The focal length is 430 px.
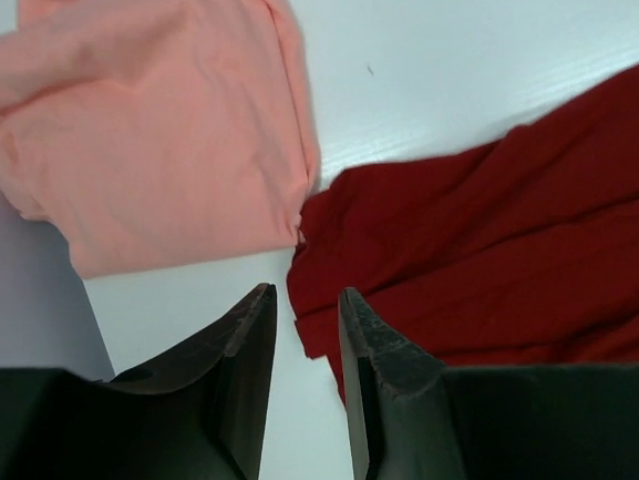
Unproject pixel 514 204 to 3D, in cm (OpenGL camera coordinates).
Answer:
(12.8, 2.3, -28.2)

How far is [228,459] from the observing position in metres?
0.078

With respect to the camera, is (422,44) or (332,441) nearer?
(422,44)

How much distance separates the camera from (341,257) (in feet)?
1.033

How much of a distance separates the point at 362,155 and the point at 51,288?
291mm

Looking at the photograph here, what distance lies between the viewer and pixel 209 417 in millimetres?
66

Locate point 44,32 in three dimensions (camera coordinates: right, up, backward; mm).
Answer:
(-175, 132, -275)

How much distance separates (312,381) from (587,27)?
30.9 centimetres

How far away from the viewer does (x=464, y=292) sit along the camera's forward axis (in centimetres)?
29.5

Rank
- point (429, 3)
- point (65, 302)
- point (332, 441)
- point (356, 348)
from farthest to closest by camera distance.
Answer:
point (65, 302) > point (332, 441) > point (429, 3) > point (356, 348)

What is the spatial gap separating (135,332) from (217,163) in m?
0.175

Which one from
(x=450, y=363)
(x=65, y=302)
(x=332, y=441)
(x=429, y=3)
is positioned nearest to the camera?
(x=429, y=3)

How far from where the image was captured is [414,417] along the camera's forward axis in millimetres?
40

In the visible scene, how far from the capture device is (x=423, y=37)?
28.8 centimetres

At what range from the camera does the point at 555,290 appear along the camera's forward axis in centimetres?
28.6

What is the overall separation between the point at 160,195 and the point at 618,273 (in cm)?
31.0

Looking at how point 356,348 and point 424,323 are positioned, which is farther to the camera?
point 424,323

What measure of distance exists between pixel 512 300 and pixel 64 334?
1.201ft

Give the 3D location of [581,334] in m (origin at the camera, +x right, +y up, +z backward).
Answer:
(0.179, -0.064, -0.291)

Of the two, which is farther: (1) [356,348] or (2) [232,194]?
(2) [232,194]

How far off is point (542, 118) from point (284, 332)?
0.236 metres

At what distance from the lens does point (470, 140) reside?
29.1 cm

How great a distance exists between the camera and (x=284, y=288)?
1.097ft
